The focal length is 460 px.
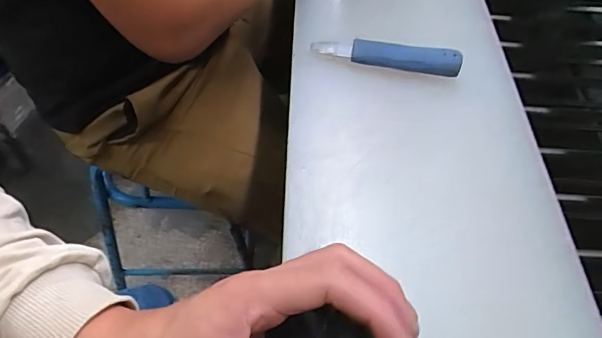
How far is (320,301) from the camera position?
9.14 inches

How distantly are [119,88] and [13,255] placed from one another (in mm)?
343

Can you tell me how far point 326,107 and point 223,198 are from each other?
0.771ft

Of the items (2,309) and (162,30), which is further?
(162,30)

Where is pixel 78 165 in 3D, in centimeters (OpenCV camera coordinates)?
(-60.6, -0.9, 125.0)

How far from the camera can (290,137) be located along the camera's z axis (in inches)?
16.98

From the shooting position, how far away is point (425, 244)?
44.6 cm

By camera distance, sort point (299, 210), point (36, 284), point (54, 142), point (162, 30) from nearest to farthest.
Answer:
point (36, 284), point (299, 210), point (162, 30), point (54, 142)

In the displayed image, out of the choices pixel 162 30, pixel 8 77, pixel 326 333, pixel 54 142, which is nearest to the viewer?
pixel 326 333

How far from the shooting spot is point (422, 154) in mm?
439

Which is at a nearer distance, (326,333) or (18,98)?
(326,333)

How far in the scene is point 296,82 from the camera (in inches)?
18.62

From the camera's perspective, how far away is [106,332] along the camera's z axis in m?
0.253

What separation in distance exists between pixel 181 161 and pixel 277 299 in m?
0.415

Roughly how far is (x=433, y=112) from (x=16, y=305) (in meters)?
0.378

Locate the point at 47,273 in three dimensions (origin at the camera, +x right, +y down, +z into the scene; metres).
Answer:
(-0.154, 0.064, 0.280)

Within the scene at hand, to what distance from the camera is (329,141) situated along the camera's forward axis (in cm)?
42.2

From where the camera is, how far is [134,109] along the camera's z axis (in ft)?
1.895

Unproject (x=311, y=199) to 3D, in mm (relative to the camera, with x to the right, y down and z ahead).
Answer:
(9, 26, 392)

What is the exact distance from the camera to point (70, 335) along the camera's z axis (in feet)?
0.849

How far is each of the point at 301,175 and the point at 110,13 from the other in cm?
22.8

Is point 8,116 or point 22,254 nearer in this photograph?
point 22,254

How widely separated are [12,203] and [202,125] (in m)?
0.323
